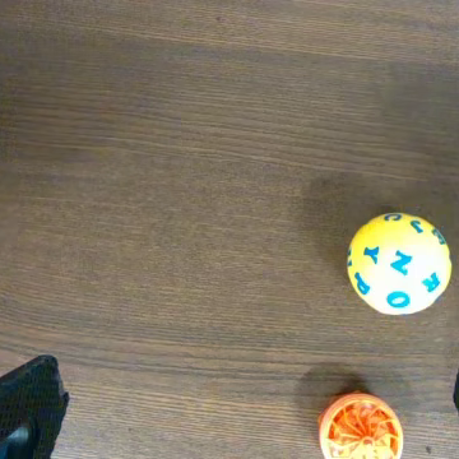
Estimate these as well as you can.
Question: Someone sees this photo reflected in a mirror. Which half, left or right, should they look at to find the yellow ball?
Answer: left

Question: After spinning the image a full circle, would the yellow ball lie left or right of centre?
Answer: right

